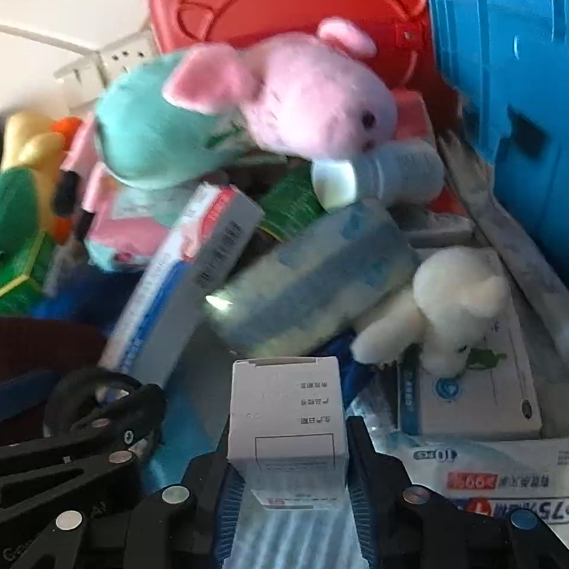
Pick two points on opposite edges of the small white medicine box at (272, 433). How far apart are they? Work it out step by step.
Real span ≈ 2.9 cm
Edges: (229, 433), (346, 433)
Span in the image = 346 - 229 = 117 px
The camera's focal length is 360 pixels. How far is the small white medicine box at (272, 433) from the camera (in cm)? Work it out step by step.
Distance = focal length * real span / span in the image = 360 * 2.9 / 117 = 8.9 cm
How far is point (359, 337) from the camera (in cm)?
13.7
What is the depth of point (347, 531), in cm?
13.2
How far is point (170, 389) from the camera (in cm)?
18.5
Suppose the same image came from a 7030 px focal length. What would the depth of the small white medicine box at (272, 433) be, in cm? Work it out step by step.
Distance = focal length * real span / span in the image = 7030 * 2.9 / 117 = 174.2 cm
